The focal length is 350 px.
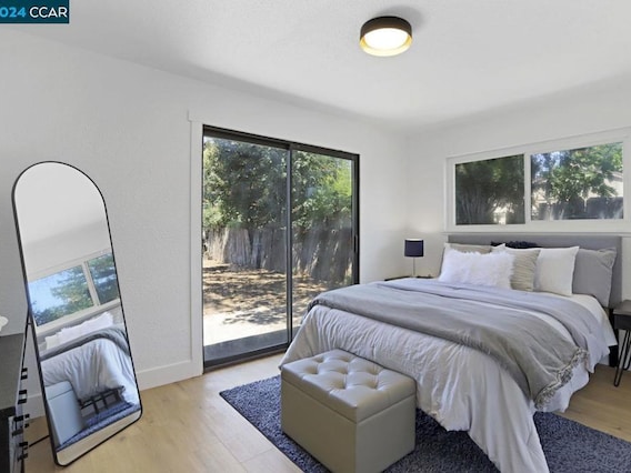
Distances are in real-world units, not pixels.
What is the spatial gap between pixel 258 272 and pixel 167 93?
5.63 feet

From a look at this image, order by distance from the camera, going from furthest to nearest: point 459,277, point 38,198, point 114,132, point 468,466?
point 459,277 > point 114,132 > point 38,198 > point 468,466

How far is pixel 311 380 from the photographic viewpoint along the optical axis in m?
1.88

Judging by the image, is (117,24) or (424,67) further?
(424,67)

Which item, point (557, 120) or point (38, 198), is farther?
point (557, 120)

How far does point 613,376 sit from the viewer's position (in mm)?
2801

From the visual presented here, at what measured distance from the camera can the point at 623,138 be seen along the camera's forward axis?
3.03 meters

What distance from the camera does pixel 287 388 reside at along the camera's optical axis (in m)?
2.03

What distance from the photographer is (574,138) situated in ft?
10.8

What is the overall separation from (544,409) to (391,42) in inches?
86.2

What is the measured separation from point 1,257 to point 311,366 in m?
2.00

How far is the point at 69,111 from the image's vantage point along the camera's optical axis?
8.10 ft

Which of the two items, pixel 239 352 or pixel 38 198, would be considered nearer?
pixel 38 198

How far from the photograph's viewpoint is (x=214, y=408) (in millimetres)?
2458

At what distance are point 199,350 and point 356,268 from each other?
197 centimetres

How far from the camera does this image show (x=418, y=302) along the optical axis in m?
2.37

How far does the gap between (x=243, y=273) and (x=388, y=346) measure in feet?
5.78

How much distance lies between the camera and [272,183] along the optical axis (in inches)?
139

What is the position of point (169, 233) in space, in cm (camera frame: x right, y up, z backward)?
(-116, 2, -288)

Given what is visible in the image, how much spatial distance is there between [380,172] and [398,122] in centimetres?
64

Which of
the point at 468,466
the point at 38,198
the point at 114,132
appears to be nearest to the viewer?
the point at 468,466

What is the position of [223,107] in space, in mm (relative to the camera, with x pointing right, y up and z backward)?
(-790, 1123, -3119)

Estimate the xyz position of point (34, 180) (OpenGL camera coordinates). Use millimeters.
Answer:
(-1644, 329, -2157)
